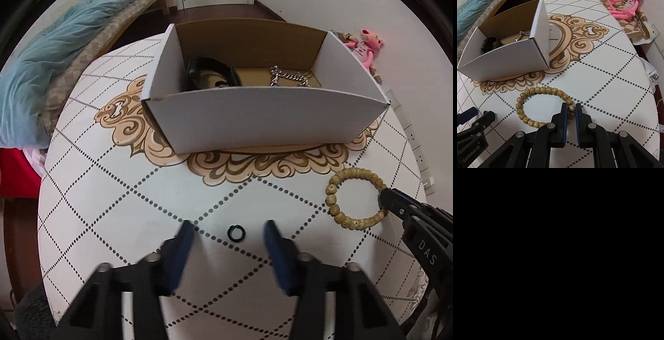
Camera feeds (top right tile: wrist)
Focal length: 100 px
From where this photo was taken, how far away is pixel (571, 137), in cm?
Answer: around 12.0 centimeters
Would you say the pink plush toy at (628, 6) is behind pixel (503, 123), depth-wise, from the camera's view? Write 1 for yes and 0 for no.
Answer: 1
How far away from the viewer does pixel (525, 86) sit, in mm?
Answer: around 157 millimeters
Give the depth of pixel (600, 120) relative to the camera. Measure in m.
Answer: around 0.121 meters
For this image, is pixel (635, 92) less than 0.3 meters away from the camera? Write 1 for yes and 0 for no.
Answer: 1
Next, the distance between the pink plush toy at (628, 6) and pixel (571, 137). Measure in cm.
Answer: around 73.9 centimeters
